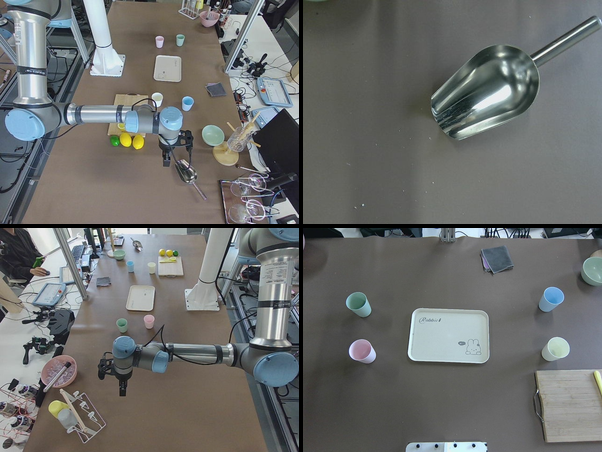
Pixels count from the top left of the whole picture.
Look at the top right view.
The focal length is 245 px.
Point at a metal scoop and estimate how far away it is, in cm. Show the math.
Location: (488, 106)
Edge pixels: (437, 123), (599, 18)
Size in pixels = sqrt((599 - 437)^2 + (123 - 18)^2) = 193 px
True size ≈ 24.3 cm
Depth = focal length * true size / size in pixels = 245 * 24.3 / 193 = 30.8 cm
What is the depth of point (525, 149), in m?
0.354
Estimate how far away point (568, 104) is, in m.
0.356
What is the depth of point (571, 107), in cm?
35.6
